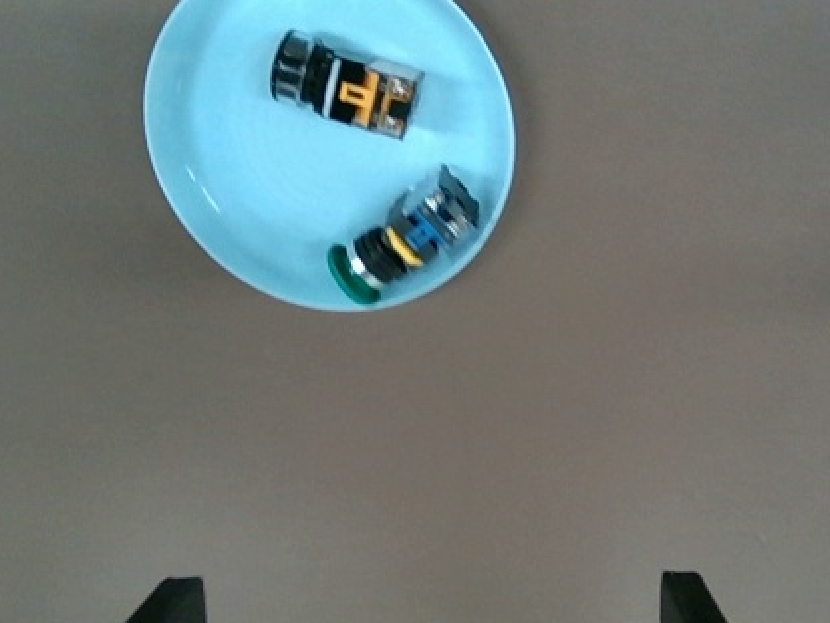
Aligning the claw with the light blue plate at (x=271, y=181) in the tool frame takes 10.6 centimeters left and 10.3 centimeters up.
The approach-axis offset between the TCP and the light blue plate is 25.9 centimeters.
